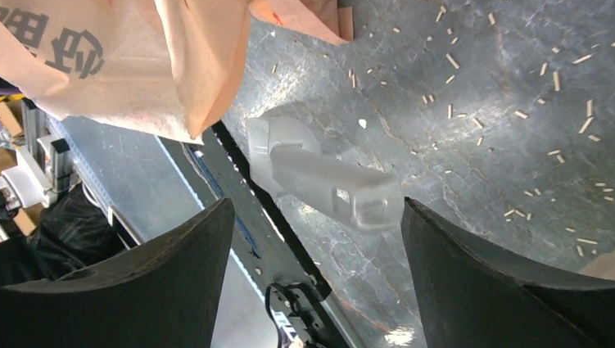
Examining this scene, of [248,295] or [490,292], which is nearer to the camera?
[490,292]

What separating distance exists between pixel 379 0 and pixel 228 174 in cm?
25.8

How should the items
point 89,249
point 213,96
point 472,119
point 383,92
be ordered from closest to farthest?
1. point 213,96
2. point 472,119
3. point 383,92
4. point 89,249

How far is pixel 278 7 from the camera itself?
212 millimetres

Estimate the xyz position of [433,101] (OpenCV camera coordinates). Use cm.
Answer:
(7.7, -4.4, 21.1)

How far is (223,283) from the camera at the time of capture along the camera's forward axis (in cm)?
54.6

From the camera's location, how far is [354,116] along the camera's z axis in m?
0.25

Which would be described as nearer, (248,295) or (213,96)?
(213,96)

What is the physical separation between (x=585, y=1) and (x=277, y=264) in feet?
1.18

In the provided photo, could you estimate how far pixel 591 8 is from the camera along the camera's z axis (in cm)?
14.6

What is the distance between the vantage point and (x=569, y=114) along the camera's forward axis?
0.17 m

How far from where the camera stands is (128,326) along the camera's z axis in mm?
71

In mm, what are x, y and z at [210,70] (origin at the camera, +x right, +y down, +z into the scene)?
(-39, -42, 142)

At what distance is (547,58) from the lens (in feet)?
0.54

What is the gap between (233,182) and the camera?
39.8 centimetres

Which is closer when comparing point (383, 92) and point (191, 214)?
point (383, 92)

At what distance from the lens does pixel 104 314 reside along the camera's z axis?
2.50 inches

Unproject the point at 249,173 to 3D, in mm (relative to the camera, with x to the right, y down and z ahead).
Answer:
(-62, -1, 385)

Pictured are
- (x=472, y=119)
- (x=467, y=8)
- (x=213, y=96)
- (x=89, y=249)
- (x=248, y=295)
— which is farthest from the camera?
(x=89, y=249)

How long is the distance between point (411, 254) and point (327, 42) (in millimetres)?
164

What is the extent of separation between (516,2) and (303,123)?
0.17 metres

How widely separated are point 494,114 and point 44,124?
0.94 meters

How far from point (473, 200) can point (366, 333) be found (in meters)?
0.21
